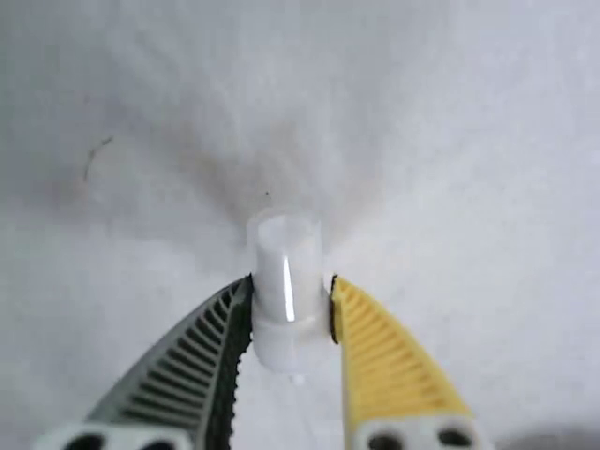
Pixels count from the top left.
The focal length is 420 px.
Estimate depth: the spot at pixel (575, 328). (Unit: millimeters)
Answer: 155 mm.
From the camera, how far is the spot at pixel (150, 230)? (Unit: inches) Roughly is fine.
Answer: 5 in.
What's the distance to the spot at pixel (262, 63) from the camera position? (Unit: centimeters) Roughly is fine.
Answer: 11 cm.
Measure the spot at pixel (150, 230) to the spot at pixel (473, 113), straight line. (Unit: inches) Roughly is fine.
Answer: 4 in.
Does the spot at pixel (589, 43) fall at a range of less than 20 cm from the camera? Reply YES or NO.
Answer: YES.
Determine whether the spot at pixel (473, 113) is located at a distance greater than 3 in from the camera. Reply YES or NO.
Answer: YES.
